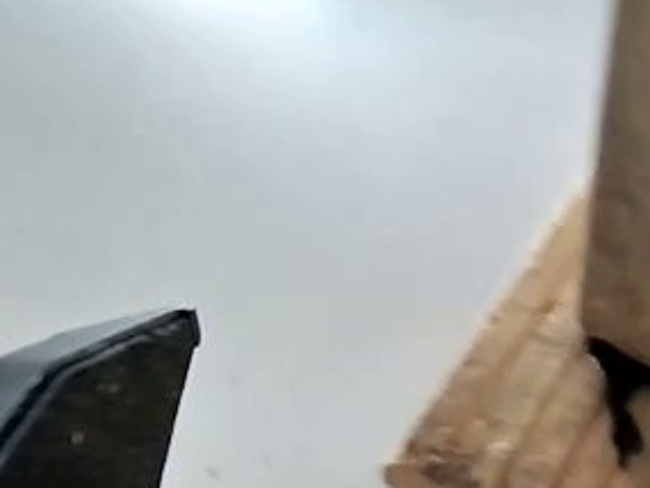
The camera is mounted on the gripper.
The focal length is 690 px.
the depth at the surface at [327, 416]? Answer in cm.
12.5 centimeters

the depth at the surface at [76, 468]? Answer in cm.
7.5 centimeters

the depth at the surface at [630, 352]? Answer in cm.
11.7 centimeters

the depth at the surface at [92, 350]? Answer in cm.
8.3 centimeters

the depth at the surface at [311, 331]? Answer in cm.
13.4 centimeters

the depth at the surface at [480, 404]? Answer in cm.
11.8 centimeters

